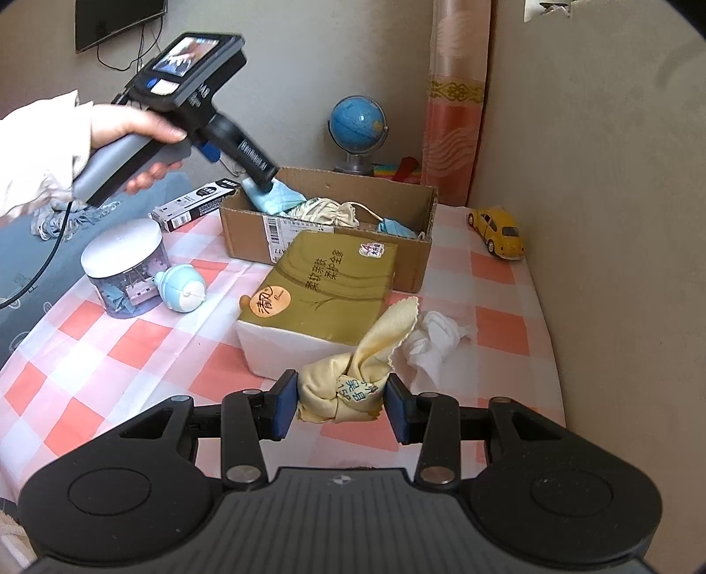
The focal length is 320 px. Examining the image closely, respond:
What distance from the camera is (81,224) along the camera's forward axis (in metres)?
0.65

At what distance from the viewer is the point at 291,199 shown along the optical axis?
38.3 centimetres

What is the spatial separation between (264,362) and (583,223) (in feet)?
1.04

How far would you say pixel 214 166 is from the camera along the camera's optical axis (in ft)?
4.63

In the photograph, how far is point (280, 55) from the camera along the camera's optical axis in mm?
1031

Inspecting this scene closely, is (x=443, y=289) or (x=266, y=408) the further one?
(x=443, y=289)

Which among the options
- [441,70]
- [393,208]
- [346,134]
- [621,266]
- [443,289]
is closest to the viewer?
[621,266]

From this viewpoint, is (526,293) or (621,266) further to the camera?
(526,293)

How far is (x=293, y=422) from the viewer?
0.22 metres

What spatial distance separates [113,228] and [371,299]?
310 mm

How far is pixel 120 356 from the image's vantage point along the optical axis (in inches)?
10.19

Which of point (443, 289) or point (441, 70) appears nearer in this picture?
point (443, 289)

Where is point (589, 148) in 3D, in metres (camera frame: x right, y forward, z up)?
(0.245, 0.230, 0.153)

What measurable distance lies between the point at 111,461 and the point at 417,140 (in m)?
1.34

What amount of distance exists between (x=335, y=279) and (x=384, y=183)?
20.7 centimetres

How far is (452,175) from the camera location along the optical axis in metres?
0.84

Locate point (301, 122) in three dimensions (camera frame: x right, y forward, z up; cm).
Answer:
(-16.9, 120.6, 74.5)

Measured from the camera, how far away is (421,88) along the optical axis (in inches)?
40.30

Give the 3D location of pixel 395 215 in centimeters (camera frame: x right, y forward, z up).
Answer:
(6.9, 41.4, 11.4)

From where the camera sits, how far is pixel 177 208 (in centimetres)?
45.5

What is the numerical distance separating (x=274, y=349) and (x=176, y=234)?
31.8 centimetres

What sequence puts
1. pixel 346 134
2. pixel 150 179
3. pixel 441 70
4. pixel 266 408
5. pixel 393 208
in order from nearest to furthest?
pixel 266 408
pixel 150 179
pixel 393 208
pixel 441 70
pixel 346 134

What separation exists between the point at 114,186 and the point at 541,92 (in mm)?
537
